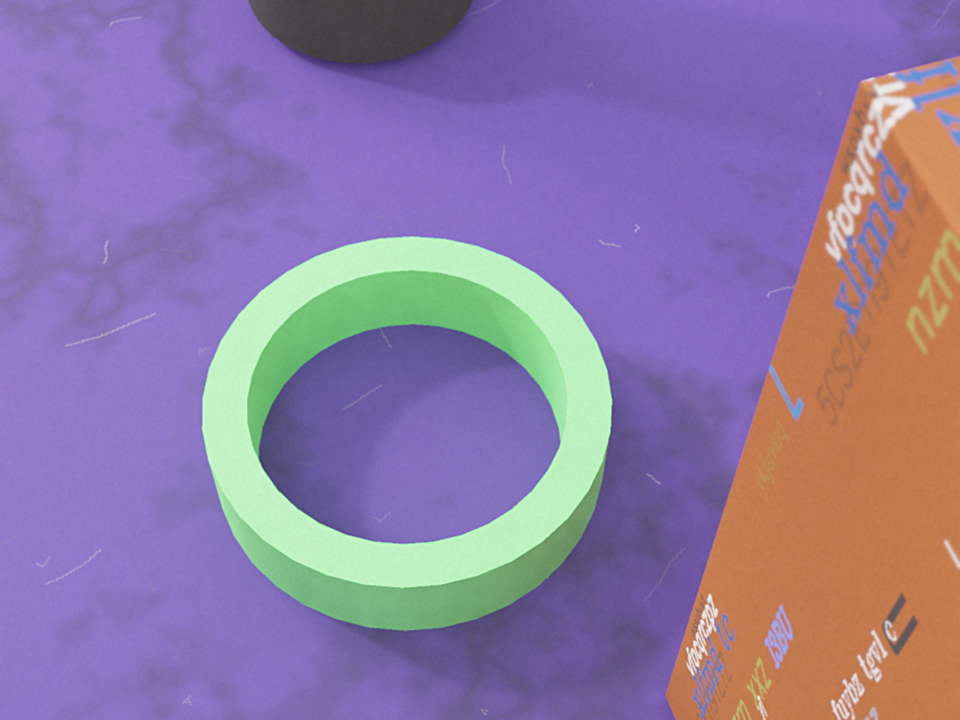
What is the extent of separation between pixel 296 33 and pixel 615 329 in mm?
132

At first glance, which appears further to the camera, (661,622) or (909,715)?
(661,622)

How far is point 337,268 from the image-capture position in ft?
1.242

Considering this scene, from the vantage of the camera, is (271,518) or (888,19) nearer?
(271,518)

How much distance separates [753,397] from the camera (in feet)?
1.272

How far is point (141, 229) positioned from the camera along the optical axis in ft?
1.362

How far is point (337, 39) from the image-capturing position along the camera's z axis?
437 mm

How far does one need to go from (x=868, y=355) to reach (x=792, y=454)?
0.124ft

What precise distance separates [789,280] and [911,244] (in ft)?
0.775

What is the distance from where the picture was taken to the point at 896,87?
0.572ft

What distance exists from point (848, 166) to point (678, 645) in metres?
0.189

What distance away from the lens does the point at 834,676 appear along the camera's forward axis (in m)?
0.236

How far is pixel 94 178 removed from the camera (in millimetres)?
425

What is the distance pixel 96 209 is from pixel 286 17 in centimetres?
7.9

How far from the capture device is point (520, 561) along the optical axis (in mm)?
339

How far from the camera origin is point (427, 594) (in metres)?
0.336

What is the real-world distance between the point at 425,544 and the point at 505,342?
7.3 centimetres

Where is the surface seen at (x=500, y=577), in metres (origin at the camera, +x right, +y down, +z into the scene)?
(0.005, 0.049, 0.340)

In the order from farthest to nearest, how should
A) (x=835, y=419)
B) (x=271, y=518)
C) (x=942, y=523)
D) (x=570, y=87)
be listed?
(x=570, y=87), (x=271, y=518), (x=835, y=419), (x=942, y=523)

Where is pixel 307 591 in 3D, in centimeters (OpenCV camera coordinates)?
(-4.0, 5.3, 34.7)

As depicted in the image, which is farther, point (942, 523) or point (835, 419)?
point (835, 419)

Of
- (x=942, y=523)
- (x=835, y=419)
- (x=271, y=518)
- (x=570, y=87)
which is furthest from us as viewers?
(x=570, y=87)

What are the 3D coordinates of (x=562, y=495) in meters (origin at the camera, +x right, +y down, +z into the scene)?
(0.019, 0.031, 0.345)
